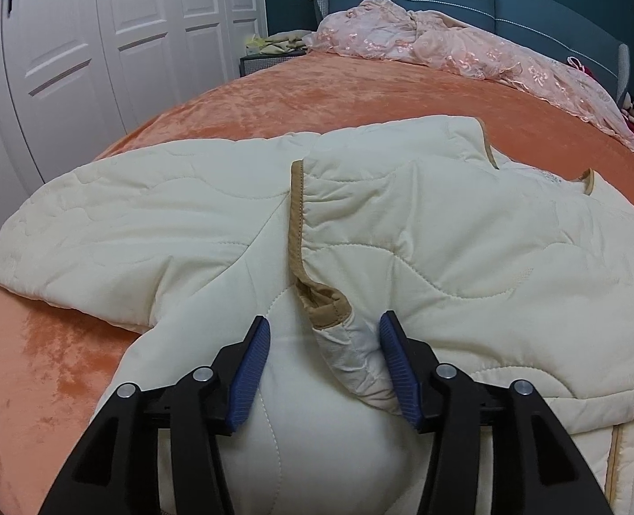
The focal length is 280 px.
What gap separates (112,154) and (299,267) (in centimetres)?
36.9

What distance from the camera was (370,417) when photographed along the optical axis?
0.082 m

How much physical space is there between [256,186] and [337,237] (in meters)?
0.067

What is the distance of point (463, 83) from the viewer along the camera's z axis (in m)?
0.584

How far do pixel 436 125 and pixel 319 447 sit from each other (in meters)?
0.256

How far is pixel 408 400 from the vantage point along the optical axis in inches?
2.72

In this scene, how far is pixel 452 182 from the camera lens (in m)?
0.138

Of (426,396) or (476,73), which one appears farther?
(476,73)

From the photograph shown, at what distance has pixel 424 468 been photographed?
0.221ft

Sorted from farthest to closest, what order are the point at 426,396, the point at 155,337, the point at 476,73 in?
the point at 476,73 → the point at 155,337 → the point at 426,396

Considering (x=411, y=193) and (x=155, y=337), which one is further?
(x=411, y=193)

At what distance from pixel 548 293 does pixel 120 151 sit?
0.474 meters

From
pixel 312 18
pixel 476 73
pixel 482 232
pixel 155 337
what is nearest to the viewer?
pixel 155 337

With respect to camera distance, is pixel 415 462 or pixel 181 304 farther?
pixel 181 304

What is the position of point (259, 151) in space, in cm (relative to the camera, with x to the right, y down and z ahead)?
(-4.5, -8.2, 19.9)

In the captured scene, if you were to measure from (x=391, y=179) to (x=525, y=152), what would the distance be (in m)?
0.282

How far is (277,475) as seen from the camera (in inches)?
2.72

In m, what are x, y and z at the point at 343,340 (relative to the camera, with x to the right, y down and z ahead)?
(0.009, 0.030, 0.096)

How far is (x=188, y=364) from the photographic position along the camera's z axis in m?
0.090

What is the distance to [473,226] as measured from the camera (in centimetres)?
12.3

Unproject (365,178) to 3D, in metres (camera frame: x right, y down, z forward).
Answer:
(0.026, -0.043, 0.143)

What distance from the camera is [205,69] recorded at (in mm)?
1093

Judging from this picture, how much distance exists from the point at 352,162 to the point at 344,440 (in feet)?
0.453
